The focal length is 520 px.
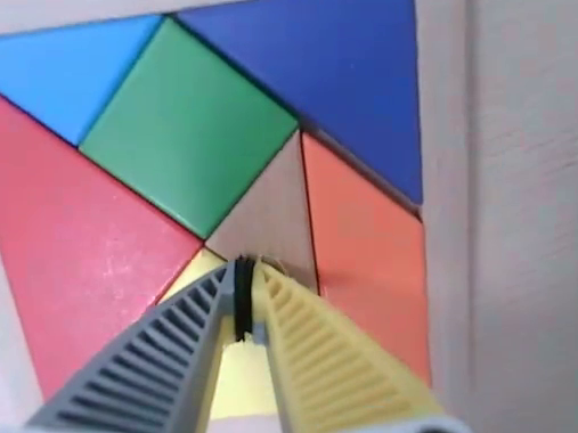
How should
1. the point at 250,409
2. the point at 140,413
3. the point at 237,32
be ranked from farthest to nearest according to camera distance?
1. the point at 250,409
2. the point at 237,32
3. the point at 140,413

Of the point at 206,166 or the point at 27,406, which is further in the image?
the point at 27,406

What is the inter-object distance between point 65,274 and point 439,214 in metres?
0.092

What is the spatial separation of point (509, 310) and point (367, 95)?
2.73 inches

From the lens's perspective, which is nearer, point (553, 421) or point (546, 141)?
point (546, 141)

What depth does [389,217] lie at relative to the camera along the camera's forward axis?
121 mm

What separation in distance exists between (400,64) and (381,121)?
1.2 cm

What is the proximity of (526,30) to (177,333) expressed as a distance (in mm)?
98

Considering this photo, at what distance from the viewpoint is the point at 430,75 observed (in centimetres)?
11.3

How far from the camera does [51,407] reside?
3.15 inches

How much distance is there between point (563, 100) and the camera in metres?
0.121

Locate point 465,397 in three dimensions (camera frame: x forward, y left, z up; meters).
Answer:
(0.144, -0.047, -0.049)

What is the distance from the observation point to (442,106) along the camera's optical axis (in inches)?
4.60

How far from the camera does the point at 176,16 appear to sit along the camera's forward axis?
107 millimetres

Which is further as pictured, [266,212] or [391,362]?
[266,212]

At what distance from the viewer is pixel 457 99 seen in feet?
0.383

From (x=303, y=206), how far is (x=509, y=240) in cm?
5.3

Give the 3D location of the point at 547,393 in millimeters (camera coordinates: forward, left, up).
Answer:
(146, -70, -48)

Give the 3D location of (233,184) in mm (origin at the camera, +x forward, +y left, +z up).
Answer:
(116, 13, 7)

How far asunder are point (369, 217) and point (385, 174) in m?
0.011

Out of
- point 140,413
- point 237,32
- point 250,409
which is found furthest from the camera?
point 250,409

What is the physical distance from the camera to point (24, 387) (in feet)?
0.464

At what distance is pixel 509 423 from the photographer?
148mm
